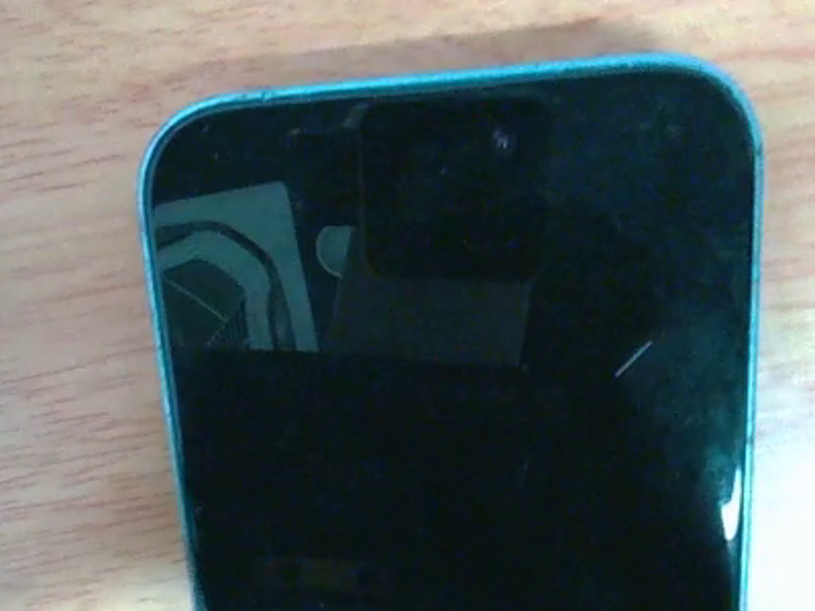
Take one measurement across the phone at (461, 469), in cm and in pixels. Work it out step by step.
Actual span ≈ 7.1 cm
Endpoints: (176, 469), (748, 469)
Apparent span = 748 - 176 = 572 px
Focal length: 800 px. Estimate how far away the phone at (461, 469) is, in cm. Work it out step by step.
Depth = focal length * actual span / apparent span = 800 * 7.1 / 572 = 9.9 cm
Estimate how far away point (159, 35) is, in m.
0.10
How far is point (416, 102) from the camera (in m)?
0.09
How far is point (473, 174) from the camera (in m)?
0.09
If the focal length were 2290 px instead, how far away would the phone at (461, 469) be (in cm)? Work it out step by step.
Depth = focal length * actual span / apparent span = 2290 * 7.1 / 572 = 28.4 cm
